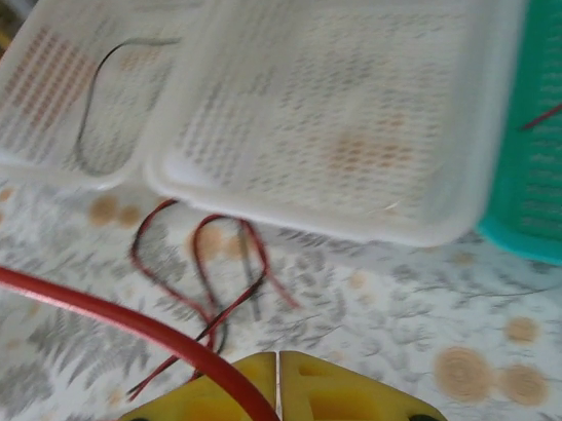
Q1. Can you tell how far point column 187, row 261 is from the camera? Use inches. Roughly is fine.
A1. 16 in

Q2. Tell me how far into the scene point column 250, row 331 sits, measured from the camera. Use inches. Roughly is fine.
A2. 14 in

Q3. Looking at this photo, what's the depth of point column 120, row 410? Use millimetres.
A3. 363 mm

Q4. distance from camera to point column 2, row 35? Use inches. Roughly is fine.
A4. 22 in

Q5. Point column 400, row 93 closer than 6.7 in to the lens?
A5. No

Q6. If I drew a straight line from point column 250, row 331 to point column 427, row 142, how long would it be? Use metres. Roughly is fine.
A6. 0.24 m

